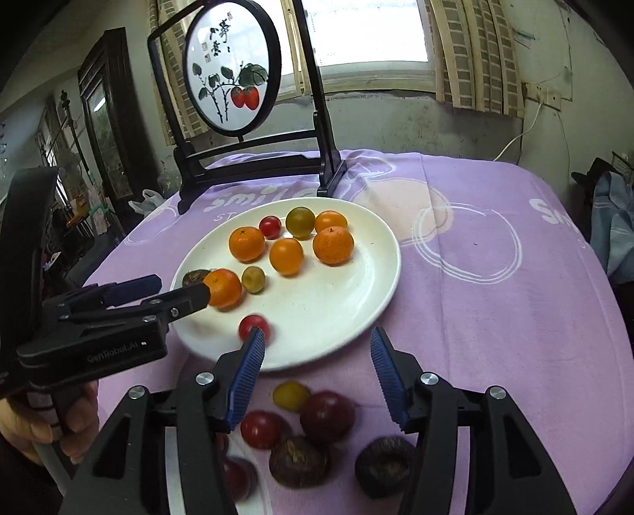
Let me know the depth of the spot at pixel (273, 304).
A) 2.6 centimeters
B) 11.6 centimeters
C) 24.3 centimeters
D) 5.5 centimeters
C) 24.3 centimeters

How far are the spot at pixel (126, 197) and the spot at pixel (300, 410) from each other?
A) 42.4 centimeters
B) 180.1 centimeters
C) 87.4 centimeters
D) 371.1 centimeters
B) 180.1 centimeters

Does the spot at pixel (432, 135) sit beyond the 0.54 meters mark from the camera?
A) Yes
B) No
A) Yes

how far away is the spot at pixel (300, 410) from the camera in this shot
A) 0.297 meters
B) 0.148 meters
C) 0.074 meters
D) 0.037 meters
B) 0.148 meters

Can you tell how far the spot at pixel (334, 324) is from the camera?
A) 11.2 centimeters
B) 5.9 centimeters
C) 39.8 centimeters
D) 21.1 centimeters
D) 21.1 centimeters

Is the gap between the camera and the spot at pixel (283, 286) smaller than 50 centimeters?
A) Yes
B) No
A) Yes

